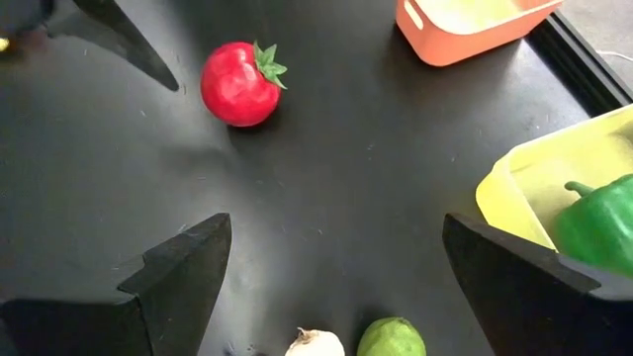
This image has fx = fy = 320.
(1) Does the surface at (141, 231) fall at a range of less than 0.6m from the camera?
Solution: yes
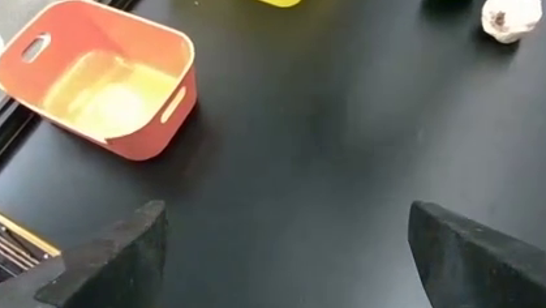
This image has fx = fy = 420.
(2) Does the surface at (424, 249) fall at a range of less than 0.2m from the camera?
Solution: yes
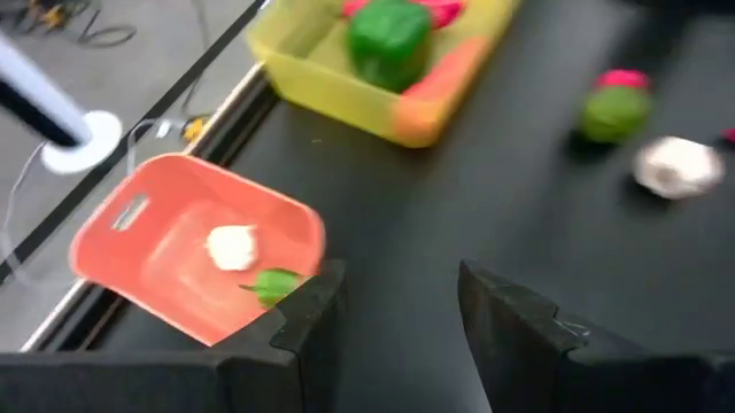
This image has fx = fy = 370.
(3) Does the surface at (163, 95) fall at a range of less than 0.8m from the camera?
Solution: no
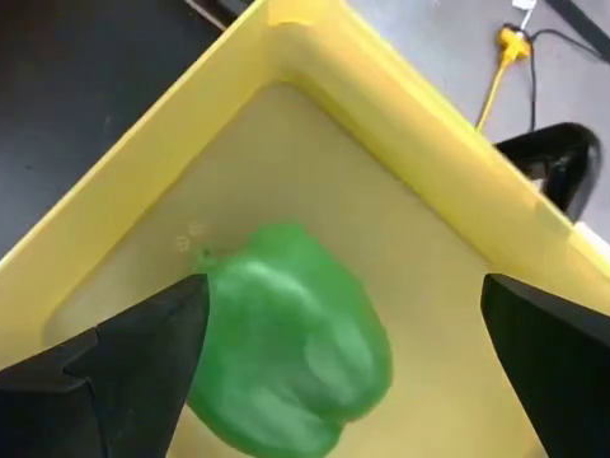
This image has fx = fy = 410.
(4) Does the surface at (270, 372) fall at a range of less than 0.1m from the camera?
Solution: no
